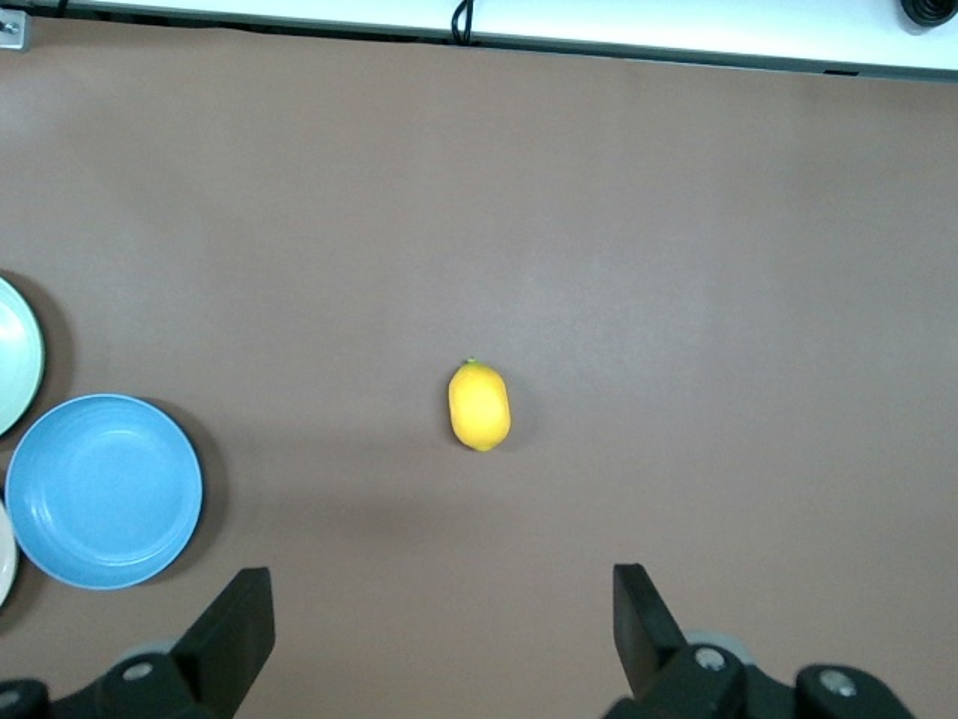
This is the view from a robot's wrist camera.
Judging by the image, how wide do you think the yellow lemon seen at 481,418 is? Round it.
0.06 meters

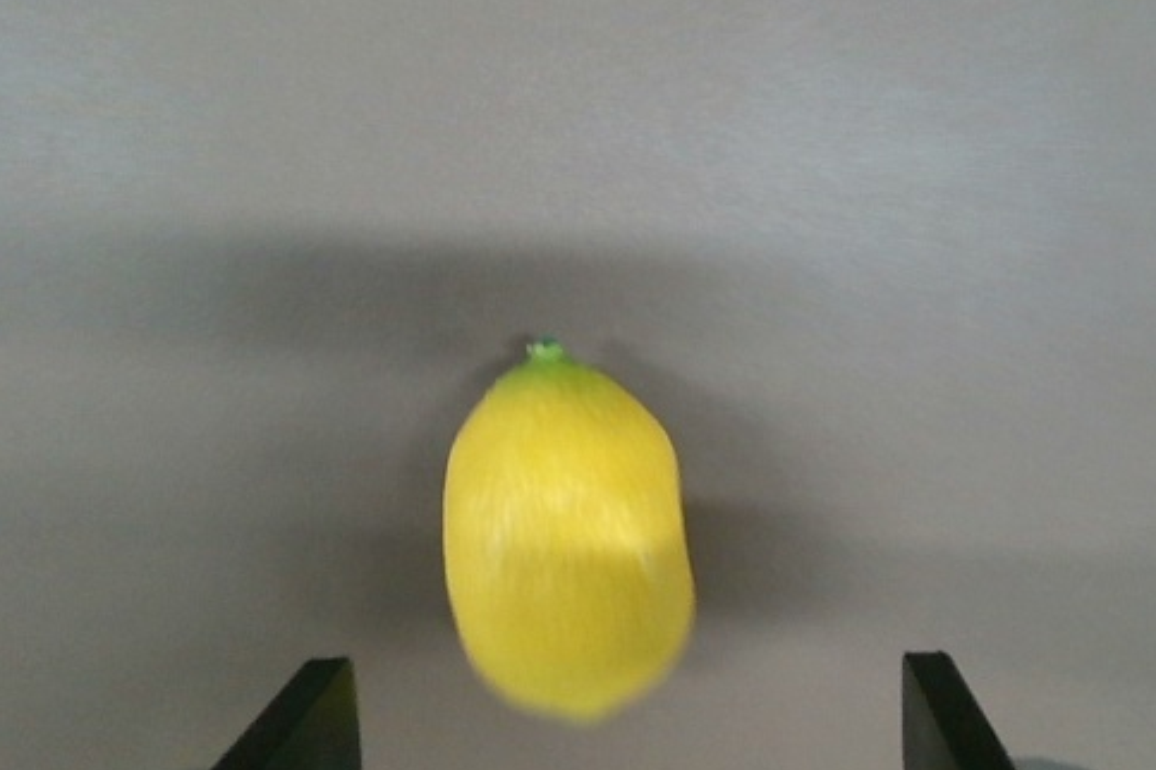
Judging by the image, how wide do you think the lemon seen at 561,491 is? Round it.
0.06 meters

